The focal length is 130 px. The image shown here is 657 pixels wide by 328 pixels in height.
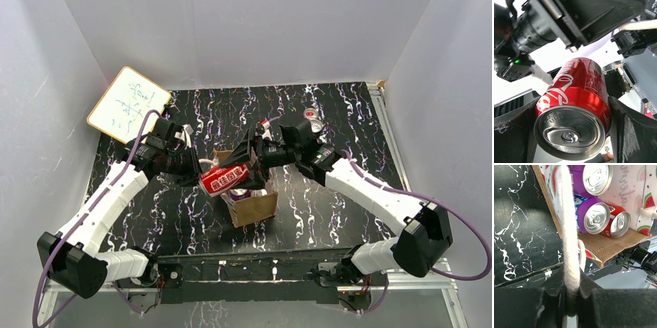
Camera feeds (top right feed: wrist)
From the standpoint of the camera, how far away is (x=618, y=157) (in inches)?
3.64

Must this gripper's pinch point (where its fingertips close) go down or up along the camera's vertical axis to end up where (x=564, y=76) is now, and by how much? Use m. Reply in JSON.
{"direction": "up", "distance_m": 0.023}

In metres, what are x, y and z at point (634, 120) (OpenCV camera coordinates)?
(0.034, 0.022, 0.073)

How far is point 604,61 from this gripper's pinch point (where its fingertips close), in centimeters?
31.2

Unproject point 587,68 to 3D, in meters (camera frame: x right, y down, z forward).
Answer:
(0.013, -0.014, 0.143)

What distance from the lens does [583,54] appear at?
0.67 meters

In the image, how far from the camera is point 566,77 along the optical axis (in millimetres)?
117

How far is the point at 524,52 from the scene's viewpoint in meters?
0.24

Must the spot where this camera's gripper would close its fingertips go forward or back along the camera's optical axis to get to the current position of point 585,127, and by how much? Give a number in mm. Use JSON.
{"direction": "back", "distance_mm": 55}

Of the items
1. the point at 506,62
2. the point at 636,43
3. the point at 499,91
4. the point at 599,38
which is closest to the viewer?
the point at 599,38

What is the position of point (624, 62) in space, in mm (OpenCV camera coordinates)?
(331, -129, 876)

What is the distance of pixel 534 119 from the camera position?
105 mm

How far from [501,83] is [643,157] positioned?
2.679 feet

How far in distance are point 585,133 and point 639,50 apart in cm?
37.3

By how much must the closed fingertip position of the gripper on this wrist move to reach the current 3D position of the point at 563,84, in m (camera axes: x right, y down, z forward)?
(-0.010, -0.016, -0.044)

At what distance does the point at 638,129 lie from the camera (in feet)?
0.20

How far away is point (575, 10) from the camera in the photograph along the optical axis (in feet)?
0.53

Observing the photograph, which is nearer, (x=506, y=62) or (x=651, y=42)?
(x=506, y=62)

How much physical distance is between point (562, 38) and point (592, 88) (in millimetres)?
93

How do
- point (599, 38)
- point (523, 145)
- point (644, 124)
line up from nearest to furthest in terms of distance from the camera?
point (644, 124)
point (523, 145)
point (599, 38)

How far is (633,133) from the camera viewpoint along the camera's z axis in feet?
0.22

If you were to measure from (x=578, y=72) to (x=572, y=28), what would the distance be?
6.9 cm

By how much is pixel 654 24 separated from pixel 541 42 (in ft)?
0.52

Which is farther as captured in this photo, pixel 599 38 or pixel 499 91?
pixel 499 91

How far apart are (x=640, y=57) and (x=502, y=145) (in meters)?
0.68

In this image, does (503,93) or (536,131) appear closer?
(536,131)

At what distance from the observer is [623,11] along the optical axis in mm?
154
